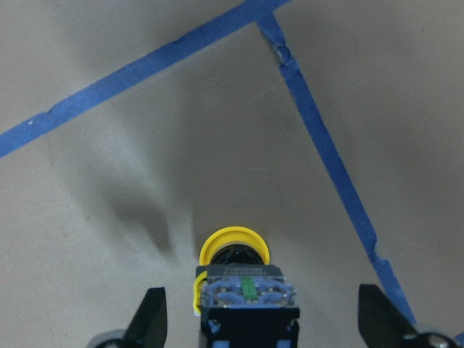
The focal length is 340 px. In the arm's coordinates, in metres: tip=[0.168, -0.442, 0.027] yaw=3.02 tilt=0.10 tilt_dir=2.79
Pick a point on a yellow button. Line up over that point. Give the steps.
Yellow button: at (233, 246)
Where the gripper would land: (260, 295)
Offset right in the picture ≈ -0.010 m
Offset up in the picture ≈ 0.020 m
Picture right, in the arm's axes = (cos(yaw), sin(yaw)) = (cos(3.02), sin(3.02)) = (-0.993, 0.121)
Picture up, in the arm's axes = (-sin(yaw), cos(yaw)) = (-0.121, -0.993)
Move = offset right × picture right + offset up × picture up = -0.010 × (-0.993, 0.121) + 0.020 × (-0.121, -0.993) = (0.008, -0.021) m
New position = tip + move = (0.168, -0.442) + (0.008, -0.021) = (0.176, -0.463) m
Length of the move = √(0.008² + (-0.021)²) = 0.022 m
Already lined up (within 0.02 m)? 0.022 ≥ 0.02, so no
